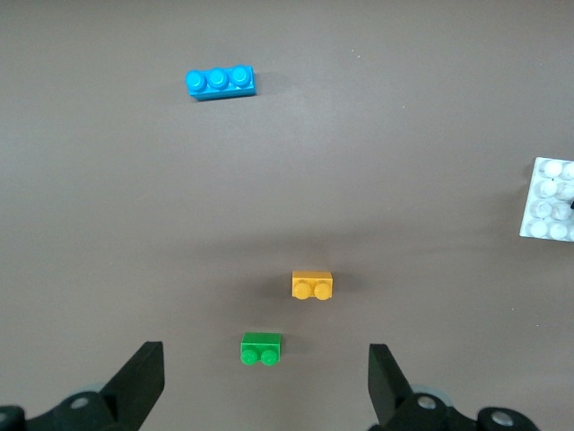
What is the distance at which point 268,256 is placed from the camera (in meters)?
0.571

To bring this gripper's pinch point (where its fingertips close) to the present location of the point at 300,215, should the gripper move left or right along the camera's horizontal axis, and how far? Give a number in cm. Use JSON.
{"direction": "right", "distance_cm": 2.8}

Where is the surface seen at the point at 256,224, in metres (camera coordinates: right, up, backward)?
(-0.053, -0.007, -0.562)

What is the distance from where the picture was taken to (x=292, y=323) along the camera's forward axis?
59.1 cm

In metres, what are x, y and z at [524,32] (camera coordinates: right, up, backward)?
(0.343, 0.273, -0.505)

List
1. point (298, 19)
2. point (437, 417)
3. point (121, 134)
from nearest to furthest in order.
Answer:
point (437, 417) → point (298, 19) → point (121, 134)

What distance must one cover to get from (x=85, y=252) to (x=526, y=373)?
2.564 feet

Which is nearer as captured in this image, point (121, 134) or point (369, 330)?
point (121, 134)

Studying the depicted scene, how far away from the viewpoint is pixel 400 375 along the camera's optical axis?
0.427 feet

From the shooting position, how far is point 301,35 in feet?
1.675

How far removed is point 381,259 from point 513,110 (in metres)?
0.303

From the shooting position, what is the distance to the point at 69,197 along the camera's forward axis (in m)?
0.558

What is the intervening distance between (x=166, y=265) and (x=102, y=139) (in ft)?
0.730

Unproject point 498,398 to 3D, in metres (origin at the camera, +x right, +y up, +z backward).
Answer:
(0.369, -0.316, -0.610)

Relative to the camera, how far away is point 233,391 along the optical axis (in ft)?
2.019

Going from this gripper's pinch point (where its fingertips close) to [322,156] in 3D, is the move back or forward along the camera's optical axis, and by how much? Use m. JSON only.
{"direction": "forward", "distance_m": 0.377}

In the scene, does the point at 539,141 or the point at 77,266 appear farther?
the point at 77,266

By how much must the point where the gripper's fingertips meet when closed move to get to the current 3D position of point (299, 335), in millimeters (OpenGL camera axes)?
(26, -136, -430)

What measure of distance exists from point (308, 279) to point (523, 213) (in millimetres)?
361

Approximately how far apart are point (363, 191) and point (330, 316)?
217 mm

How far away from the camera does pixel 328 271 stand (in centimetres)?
57.4

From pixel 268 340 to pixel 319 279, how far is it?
0.447ft

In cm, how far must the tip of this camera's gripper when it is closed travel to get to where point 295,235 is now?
40.2

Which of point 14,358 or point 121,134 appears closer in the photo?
point 121,134

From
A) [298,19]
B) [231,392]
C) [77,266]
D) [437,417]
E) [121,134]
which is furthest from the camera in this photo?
[231,392]

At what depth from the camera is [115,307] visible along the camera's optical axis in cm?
59.1

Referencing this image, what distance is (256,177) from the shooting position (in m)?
0.549
